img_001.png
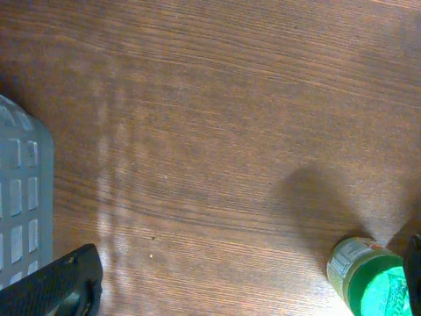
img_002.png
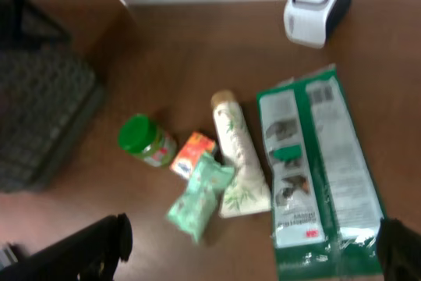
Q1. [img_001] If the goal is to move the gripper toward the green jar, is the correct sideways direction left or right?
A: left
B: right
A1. B

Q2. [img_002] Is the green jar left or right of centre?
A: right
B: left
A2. B

